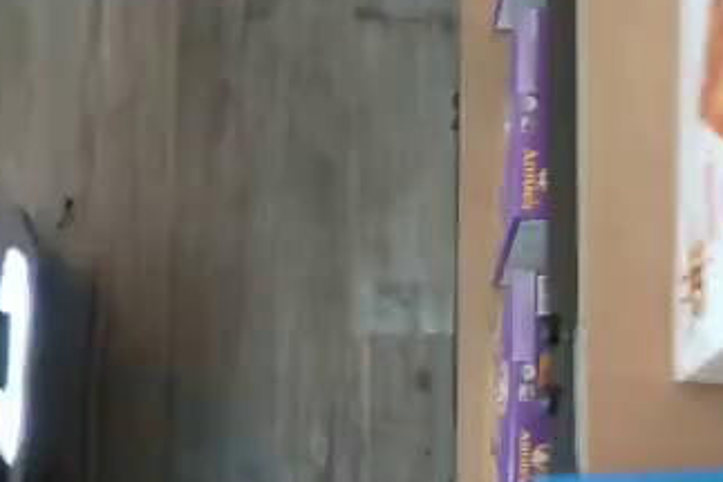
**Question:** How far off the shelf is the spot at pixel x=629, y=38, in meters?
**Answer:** 0.000 m

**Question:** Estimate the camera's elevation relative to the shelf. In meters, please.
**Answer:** 0.331 m

